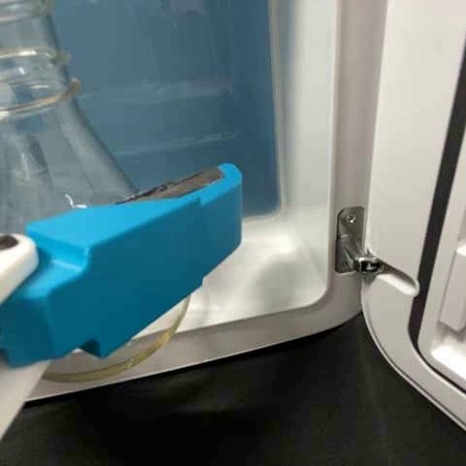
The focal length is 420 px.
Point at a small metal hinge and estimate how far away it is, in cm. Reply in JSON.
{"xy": [351, 257], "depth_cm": 18.2}
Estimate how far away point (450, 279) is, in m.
0.146
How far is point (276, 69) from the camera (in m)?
0.211
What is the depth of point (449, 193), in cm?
13.5
